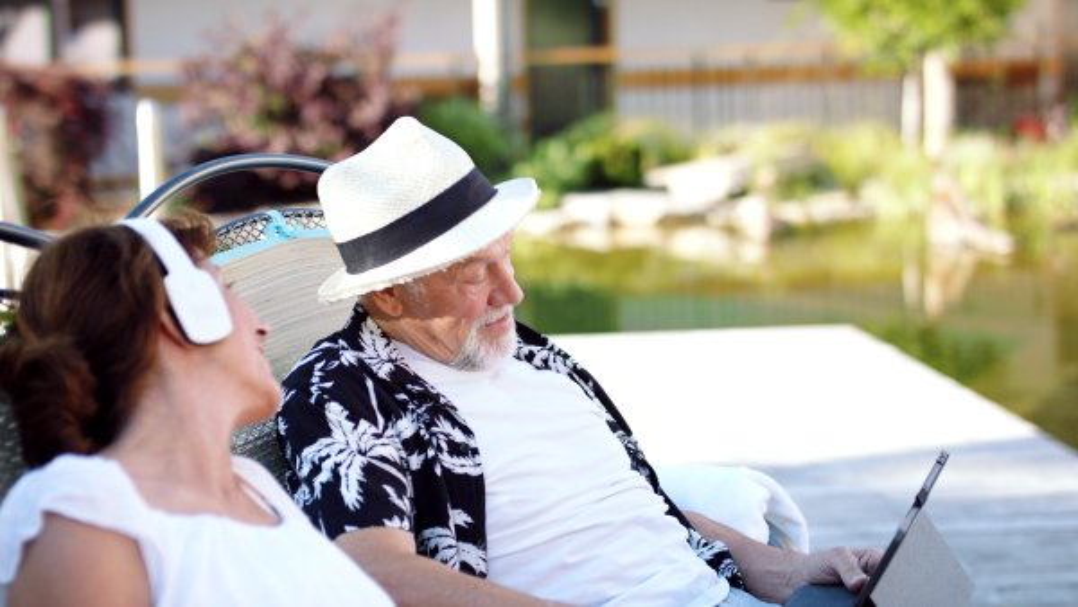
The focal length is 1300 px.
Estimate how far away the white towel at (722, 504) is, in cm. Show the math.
Opposite edges: (652, 463), (807, 527)
Actual span ≈ 31.3 cm
Span in pixels = √((807 - 652)² + (527 - 463)²) = 168 px
Distance from the camera = focal length · actual span / span in pixels = 1300 · 31.3 / 168 = 242.2 cm
